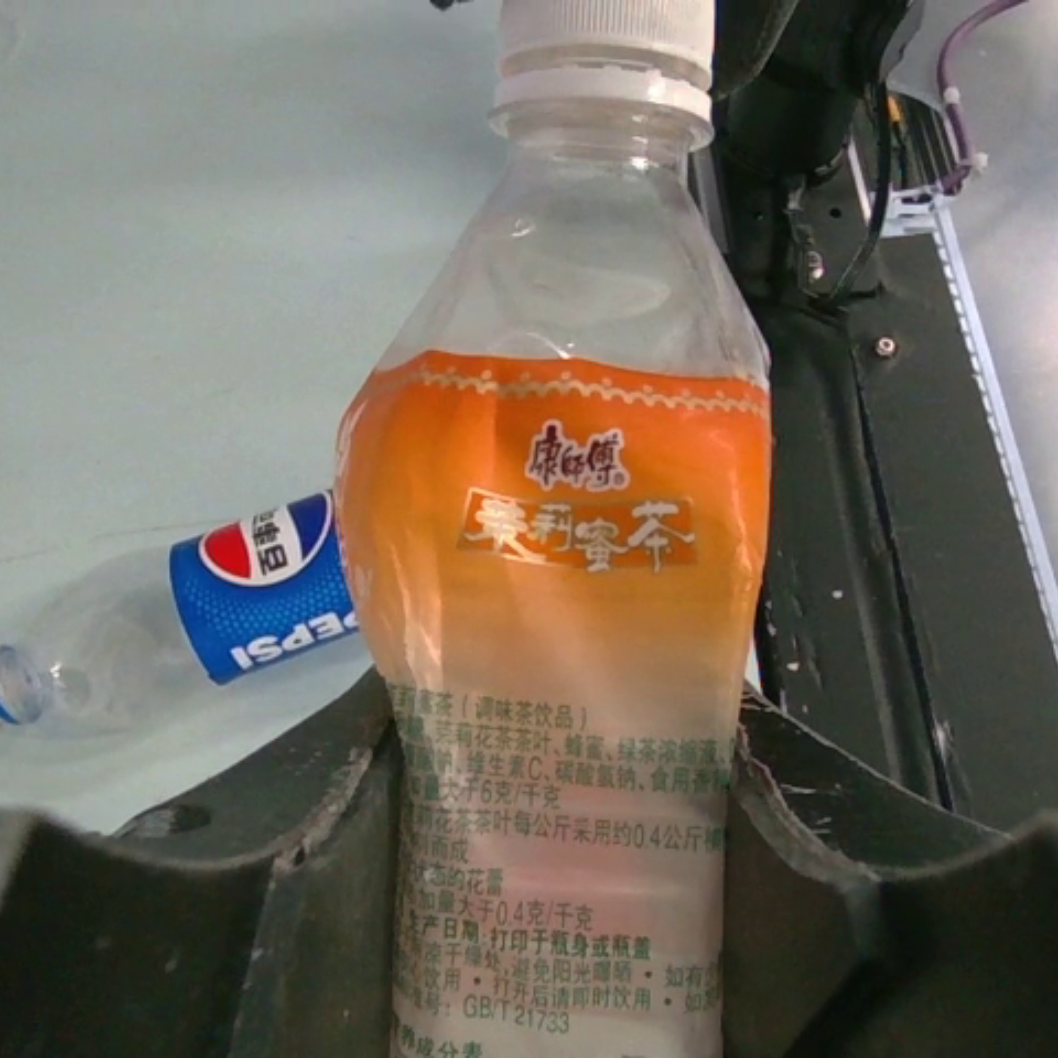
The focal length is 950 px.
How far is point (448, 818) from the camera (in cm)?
9.0
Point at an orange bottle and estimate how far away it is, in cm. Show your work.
Location: (554, 446)
Edge pixels: (342, 529), (765, 529)
Size in the image = 765 - 342 = 423 px
Actual size: about 4.4 cm
Distance from the camera = focal length * actual size / size in the image = 950 * 4.4 / 423 = 9.9 cm
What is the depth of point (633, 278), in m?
0.105
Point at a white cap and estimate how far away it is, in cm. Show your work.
Location: (587, 49)
Edge pixels: (500, 52), (710, 59)
Size in the image = sqrt((710 - 500)^2 + (59 - 52)^2) = 210 px
Actual size: about 2.7 cm
Distance from the camera = focal length * actual size / size in the image = 950 * 2.7 / 210 = 12.2 cm
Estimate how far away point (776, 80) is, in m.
0.430
